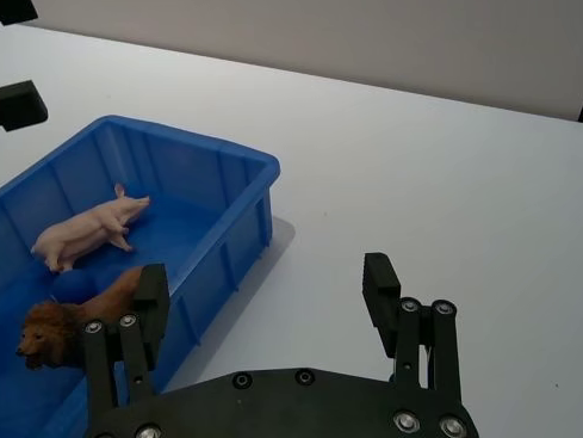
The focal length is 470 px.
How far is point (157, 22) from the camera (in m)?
0.672
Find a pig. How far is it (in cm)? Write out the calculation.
Position in the image: (95, 229)
Edges: (46, 265), (149, 203)
Span in the image = √((149 − 46)² + (265 − 203)²) = 120 px
Actual span ≈ 9.0 cm
Depth = focal length × actual span ÷ span in the image = 470 × 9.0 ÷ 120 = 35.2 cm
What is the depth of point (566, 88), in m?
0.439
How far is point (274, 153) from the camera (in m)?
0.462
